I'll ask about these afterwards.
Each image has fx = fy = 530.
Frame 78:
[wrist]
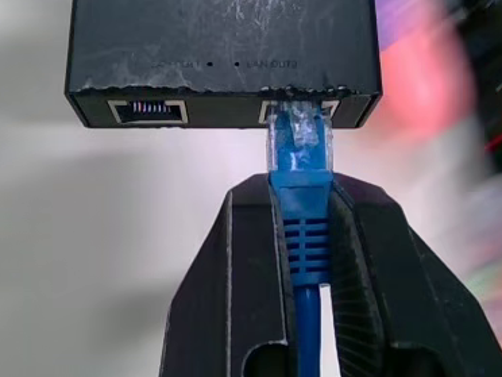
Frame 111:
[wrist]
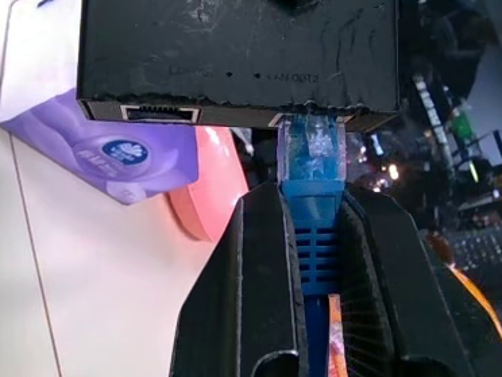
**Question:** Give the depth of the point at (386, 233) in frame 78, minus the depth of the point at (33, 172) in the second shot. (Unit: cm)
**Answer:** -23.1 centimetres

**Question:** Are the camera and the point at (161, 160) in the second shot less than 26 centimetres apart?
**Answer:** no

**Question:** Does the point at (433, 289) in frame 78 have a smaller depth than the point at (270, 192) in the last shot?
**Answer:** yes

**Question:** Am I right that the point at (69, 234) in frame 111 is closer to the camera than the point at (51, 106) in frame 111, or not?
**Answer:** no

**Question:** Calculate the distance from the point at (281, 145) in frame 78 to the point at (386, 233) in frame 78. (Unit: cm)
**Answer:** 2.6 centimetres

